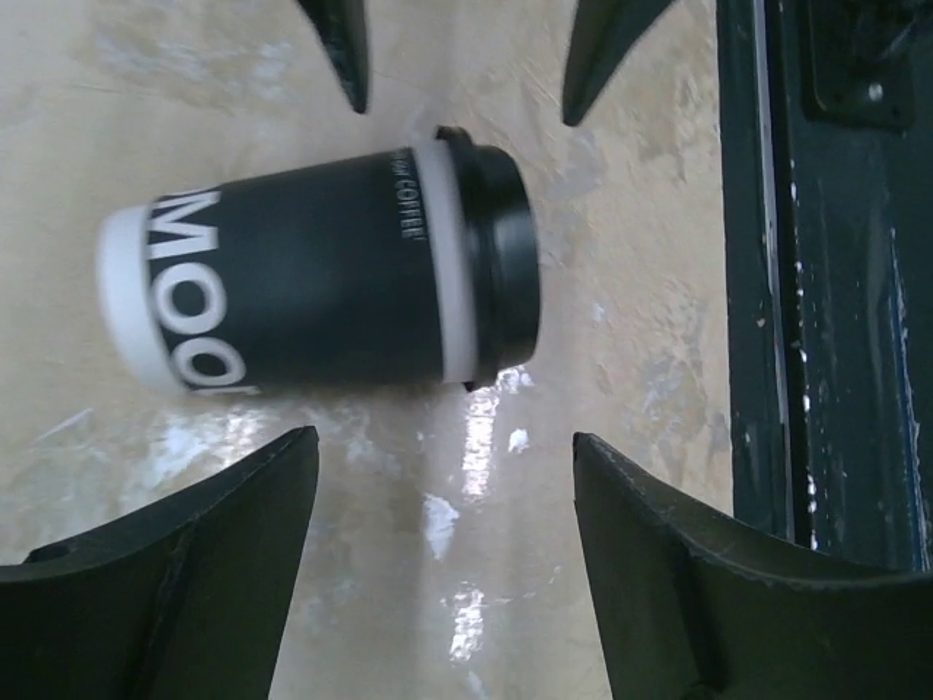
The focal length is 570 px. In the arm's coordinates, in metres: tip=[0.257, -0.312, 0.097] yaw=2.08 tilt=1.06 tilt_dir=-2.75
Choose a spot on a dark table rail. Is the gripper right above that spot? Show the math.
Dark table rail: at (825, 277)
Spot straight below the gripper: (411, 457)
Error right in the picture ≈ 0.217 m
Error up in the picture ≈ 0.094 m
Picture right, in the arm's axes = (cos(yaw), sin(yaw)) = (cos(2.08), sin(2.08)) = (-0.487, 0.873)
Picture up, in the arm's axes = (-sin(yaw), cos(yaw)) = (-0.873, -0.487)
Move = error right · picture right + error up · picture up = 0.217 · (-0.487, 0.873) + 0.094 · (-0.873, -0.487) = (-0.188, 0.144) m
Goal = tip + move = (0.257, -0.312) + (-0.188, 0.144) = (0.069, -0.168) m
Length of the move = √((-0.188)² + 0.144²) = 0.237 m
Lined up (within 0.02 m)? 0.237 ≥ 0.02, so no
